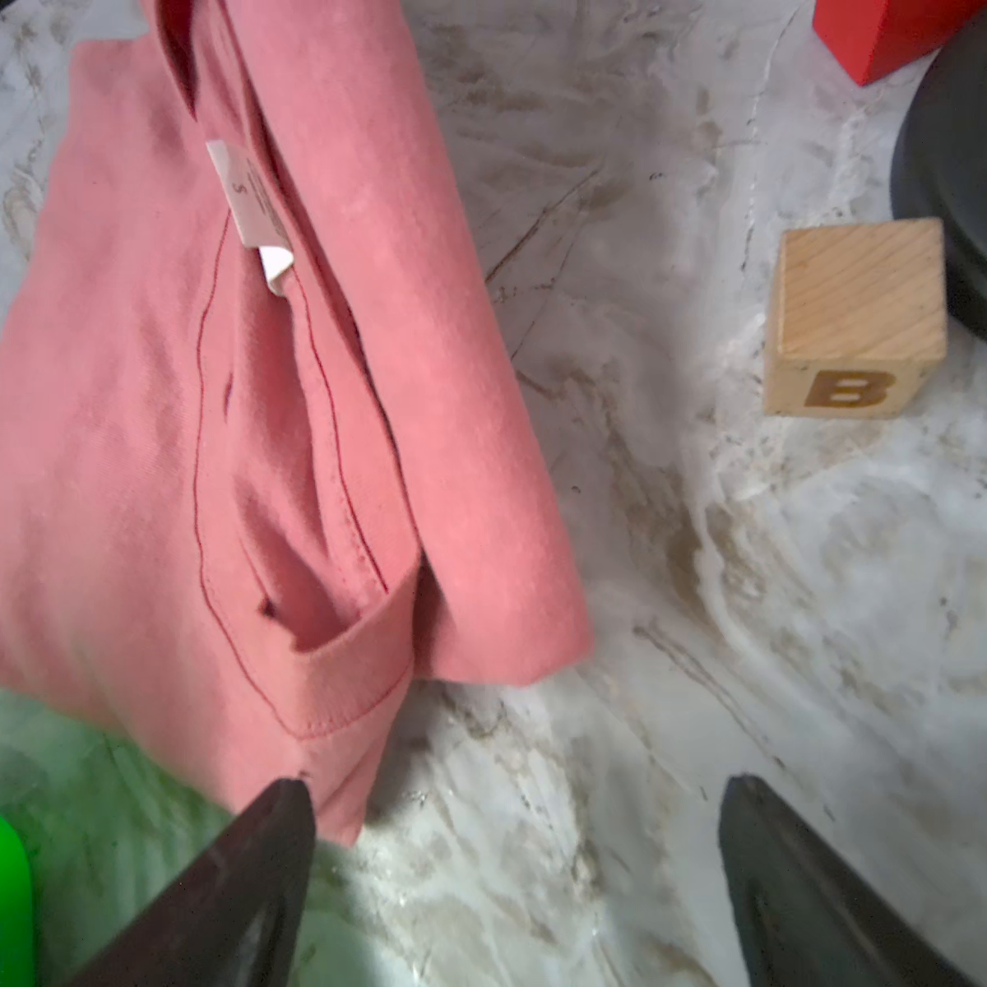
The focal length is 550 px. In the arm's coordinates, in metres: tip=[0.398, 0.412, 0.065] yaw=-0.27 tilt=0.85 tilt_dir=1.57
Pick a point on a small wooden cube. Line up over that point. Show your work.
Small wooden cube: pixel (851, 317)
Where the gripper would land: (571, 777)
Gap right in the picture ≈ 0.067 m
Gap up in the picture ≈ 0.085 m
Picture right, in the arm's axes = (cos(yaw), sin(yaw)) = (cos(-0.27), sin(-0.27)) = (0.964, -0.267)
Picture up, in the arm's axes = (-sin(yaw), cos(yaw)) = (0.267, 0.964)
Move = gap right × picture right + gap up × picture up = 0.067 × (0.964, -0.267) + 0.085 × (0.267, 0.964) = (0.087, 0.064) m
New position = tip + move = (0.398, 0.412) + (0.087, 0.064) = (0.485, 0.476) m
Distance to move = √(0.087² + 0.064²) = 0.108 m
Lined up already (within 0.02 m)? 0.108 ≥ 0.02, so no
